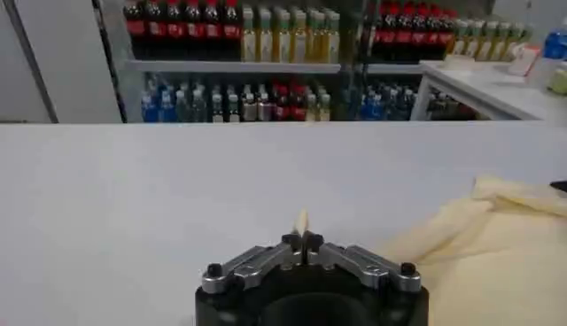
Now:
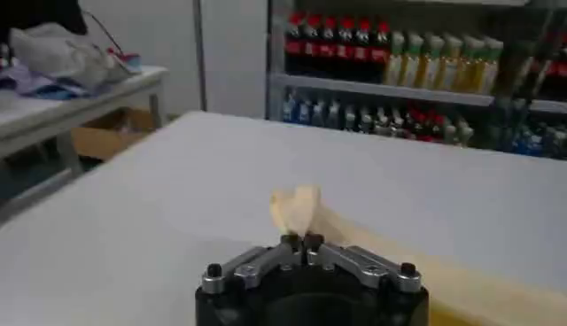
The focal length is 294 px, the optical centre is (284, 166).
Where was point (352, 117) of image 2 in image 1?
[218, 98]
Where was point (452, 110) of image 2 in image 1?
[311, 79]
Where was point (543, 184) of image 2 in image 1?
[359, 146]
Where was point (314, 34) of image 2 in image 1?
[157, 11]
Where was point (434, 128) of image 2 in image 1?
[298, 99]
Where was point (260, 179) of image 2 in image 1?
[66, 201]
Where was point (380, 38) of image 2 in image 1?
[229, 14]
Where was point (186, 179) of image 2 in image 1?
out of view
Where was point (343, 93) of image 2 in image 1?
[204, 74]
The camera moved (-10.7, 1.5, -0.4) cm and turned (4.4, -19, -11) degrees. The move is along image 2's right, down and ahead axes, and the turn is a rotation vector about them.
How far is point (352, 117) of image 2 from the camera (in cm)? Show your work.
Same point in image 1: (218, 98)
Lens distortion: small
Corrected for the turn = (218, 98) rotated by (-4.4, 19, 11) degrees = (328, 120)
Shift in x = 328 - 352 = -24 px
Pixels from centre = 328 - 284 = 44 px
Depth = (focal length * move right - pixels from centre * move ahead) / shift = (294 * (-10.7) - 44 * (-0.4)) / (-24) = (-3145.8 - (-17.6)) / (-24) = -3128.2 / (-24) = 130.3 cm
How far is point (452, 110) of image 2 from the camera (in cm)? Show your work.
Same point in image 1: (311, 79)
Lens distortion: small
Corrected for the turn = (311, 79) rotated by (-4.4, 19, 11) degrees = (430, 113)
Shift in x = 430 - 452 = -22 px
Pixels from centre = 430 - 284 = 146 px
Depth = (focal length * move right - pixels from centre * move ahead) / shift = (294 * (-10.7) - 146 * (-0.4)) / (-22) = (-3145.8 - (-58.4)) / (-22) = -3087.4 / (-22) = 140.3 cm
